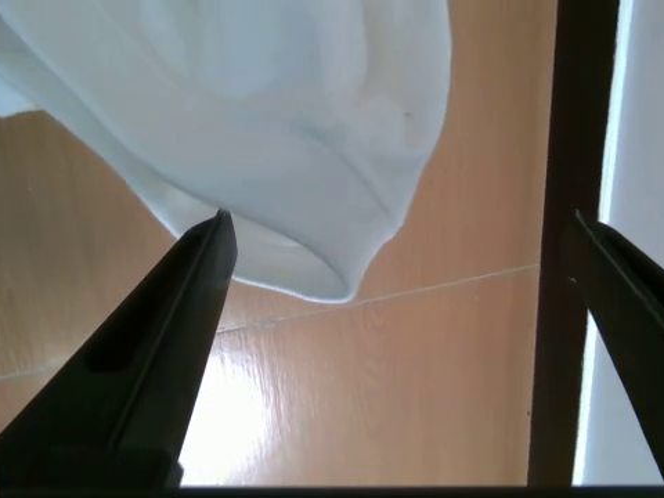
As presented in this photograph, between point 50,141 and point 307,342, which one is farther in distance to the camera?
point 307,342

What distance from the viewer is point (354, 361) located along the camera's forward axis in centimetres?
59.7

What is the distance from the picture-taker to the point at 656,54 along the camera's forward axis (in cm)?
45.6

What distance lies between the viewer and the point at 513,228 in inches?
24.58

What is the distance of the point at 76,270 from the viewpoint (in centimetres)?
47.0

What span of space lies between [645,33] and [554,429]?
57.0 centimetres

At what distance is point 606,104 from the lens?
20.38 inches

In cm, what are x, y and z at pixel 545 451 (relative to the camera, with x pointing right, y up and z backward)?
(35.2, -33.4, -70.9)

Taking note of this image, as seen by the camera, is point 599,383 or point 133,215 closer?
point 133,215

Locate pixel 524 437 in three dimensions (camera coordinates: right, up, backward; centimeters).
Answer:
(32.7, -32.0, -73.2)

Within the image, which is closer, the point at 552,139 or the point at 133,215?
the point at 133,215

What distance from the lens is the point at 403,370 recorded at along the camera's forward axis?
0.624 metres

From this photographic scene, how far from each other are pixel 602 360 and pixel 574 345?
48mm

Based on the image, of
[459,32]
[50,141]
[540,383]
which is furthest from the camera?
[540,383]

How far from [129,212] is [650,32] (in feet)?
1.919

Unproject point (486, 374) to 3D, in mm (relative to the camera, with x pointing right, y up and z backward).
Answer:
(238, -193, -674)

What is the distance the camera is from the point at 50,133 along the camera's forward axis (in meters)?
0.435

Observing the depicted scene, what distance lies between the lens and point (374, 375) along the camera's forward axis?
61.1 cm

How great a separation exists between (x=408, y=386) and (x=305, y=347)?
0.567 feet

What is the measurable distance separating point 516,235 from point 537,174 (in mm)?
90

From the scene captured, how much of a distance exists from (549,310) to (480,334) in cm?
11.5

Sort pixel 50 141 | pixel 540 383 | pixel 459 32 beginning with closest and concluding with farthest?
1. pixel 50 141
2. pixel 459 32
3. pixel 540 383

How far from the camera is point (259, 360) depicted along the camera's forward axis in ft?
1.817
